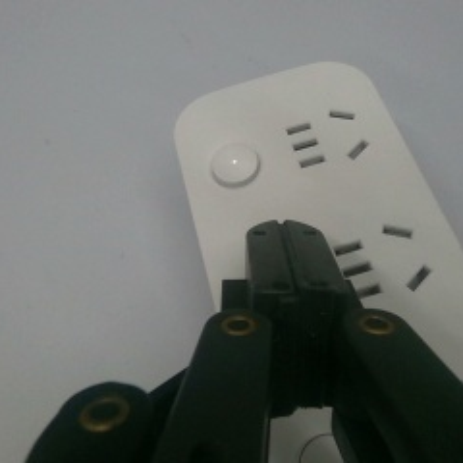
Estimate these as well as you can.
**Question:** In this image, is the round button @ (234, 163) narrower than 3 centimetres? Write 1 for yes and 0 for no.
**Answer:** 1

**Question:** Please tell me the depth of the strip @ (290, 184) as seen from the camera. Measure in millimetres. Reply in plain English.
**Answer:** The estimated depth of the strip @ (290, 184) from the camera is 122 millimetres.

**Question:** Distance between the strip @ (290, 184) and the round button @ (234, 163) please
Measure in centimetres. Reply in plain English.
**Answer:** The round button @ (234, 163) lies at a distance from the strip @ (290, 184) of about 1.8 centimetres.

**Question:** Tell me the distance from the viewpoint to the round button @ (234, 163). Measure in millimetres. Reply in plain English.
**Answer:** In camera coordinates, the round button @ (234, 163) has a depth of 126 millimetres.

